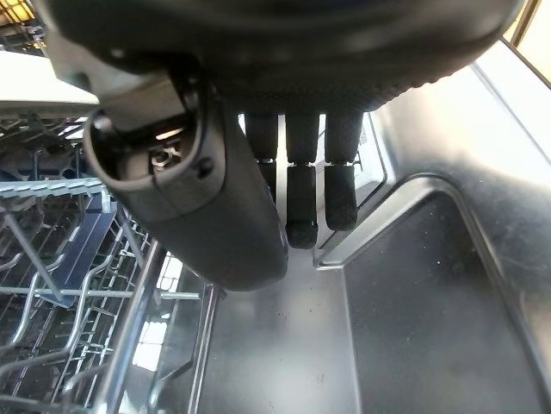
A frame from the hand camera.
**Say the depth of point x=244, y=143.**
6.5 cm

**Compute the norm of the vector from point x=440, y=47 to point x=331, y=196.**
8.4 cm

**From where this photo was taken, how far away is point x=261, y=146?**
12.0 cm

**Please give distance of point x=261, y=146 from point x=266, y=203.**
5.2 cm

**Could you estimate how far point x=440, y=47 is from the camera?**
4.7 cm

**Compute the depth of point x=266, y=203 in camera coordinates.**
7.7 cm

